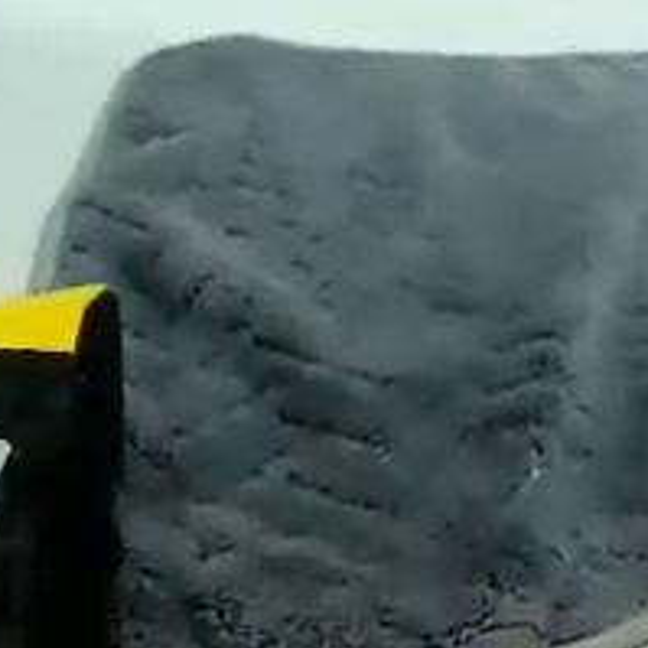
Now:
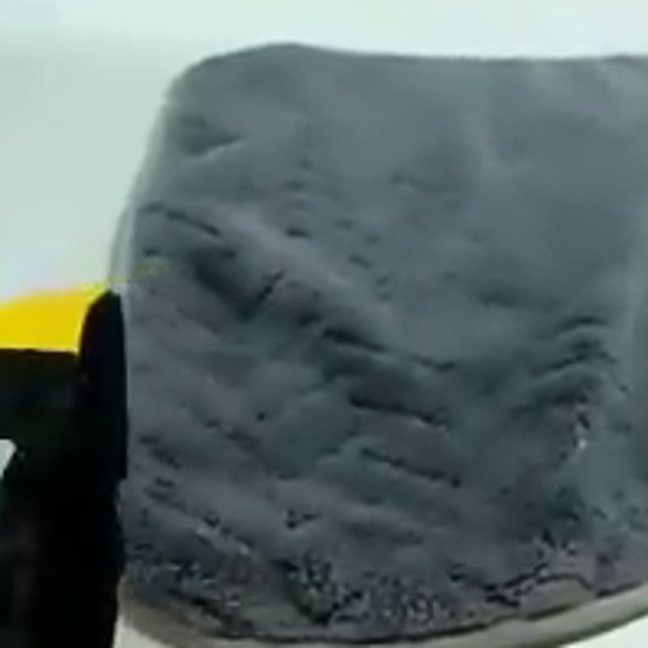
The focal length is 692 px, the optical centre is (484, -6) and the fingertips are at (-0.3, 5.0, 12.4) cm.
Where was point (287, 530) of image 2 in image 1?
[197, 563]
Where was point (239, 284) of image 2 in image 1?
[166, 286]
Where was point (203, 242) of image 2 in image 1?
[133, 239]
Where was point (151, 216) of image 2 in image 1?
[83, 211]
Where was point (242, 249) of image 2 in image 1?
[171, 247]
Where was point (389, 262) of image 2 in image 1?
[333, 264]
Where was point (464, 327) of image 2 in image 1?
[411, 336]
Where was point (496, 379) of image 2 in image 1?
[441, 396]
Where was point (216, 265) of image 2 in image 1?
[144, 264]
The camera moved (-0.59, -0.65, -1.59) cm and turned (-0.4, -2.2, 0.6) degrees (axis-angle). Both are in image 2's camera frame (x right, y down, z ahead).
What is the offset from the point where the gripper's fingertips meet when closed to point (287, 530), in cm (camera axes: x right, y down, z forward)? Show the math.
In image 1: (197, 563)
Lens distortion: too large to triangulate
Estimated depth ≈ 9.2 cm
Right of the camera ≈ -3.5 cm
Down from the camera ≈ 9.6 cm
From the fingertips = (right, down, depth) - fingertips = (-3.5, 9.6, 9.2) - (-0.3, 5.0, 12.4) = (-3.2, 4.6, -3.2) cm
Is that point where the fingertips would close? no
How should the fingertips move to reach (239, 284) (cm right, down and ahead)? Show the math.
In image 1: (166, 286)
Lens distortion: too large to triangulate
Estimated depth ≈ 16.4 cm
Right of the camera ≈ -6.5 cm
Down from the camera ≈ 7.7 cm
From the fingertips = (right, down, depth) - fingertips = (-6.5, 7.7, 16.4) - (-0.3, 5.0, 12.4) = (-6.2, 2.7, 4.0) cm
Is that point where the fingertips would close? no
